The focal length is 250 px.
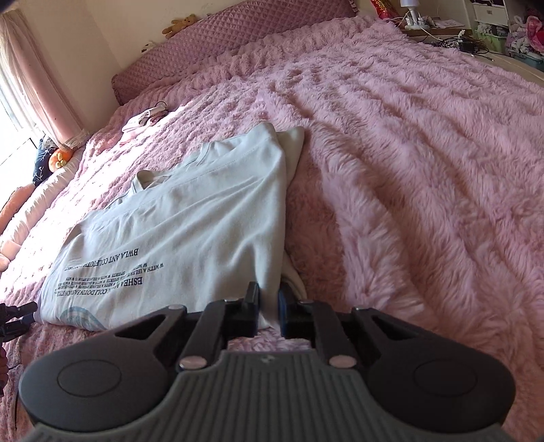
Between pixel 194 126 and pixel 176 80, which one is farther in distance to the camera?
pixel 176 80

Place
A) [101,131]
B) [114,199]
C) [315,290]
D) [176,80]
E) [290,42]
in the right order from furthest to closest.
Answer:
[176,80] → [101,131] → [290,42] → [114,199] → [315,290]

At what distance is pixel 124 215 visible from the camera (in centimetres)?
36.1

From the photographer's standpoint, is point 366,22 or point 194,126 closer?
point 194,126

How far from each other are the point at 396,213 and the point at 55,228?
91.3cm

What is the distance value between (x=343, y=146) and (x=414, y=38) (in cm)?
110.2

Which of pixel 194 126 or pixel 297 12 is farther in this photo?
pixel 297 12

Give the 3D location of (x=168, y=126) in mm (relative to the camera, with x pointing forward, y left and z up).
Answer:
(888, 395, 401)

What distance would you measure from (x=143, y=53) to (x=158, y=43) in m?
0.192

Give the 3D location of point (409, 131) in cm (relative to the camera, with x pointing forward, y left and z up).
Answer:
(23.1, -15.2, 10.5)

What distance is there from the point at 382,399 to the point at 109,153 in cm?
155.4

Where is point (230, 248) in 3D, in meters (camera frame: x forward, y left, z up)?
(0.187, 0.029, -0.015)

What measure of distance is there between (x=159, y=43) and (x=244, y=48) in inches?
38.56

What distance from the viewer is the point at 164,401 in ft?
0.146

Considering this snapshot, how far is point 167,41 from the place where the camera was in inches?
60.24

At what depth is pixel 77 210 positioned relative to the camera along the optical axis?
63.9 cm

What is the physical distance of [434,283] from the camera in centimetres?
12.7

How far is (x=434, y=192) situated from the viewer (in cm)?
16.8

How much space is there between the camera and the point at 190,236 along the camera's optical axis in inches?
8.46

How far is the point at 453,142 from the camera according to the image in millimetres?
195

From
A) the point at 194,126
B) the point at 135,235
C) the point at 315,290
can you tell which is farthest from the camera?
the point at 194,126

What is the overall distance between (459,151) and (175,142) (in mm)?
628

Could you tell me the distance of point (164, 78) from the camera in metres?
1.653
